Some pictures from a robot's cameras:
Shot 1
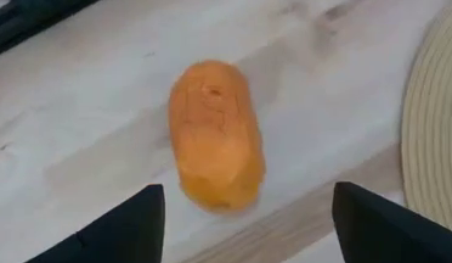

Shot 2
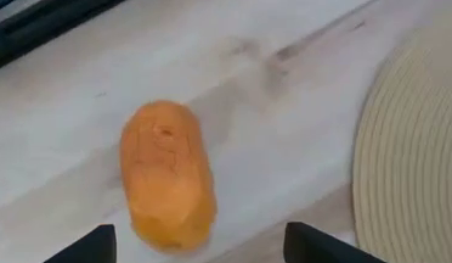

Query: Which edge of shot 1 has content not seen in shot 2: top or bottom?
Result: bottom
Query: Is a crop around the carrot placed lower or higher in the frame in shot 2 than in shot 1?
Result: lower
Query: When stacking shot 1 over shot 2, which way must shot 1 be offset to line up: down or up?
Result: down
